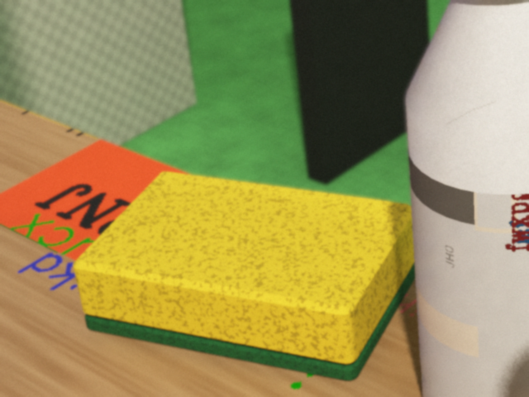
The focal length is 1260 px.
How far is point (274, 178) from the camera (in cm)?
177.7
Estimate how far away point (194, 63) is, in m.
2.145
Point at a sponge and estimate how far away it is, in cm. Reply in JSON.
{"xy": [251, 273], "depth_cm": 41.6}
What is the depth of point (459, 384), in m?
0.364
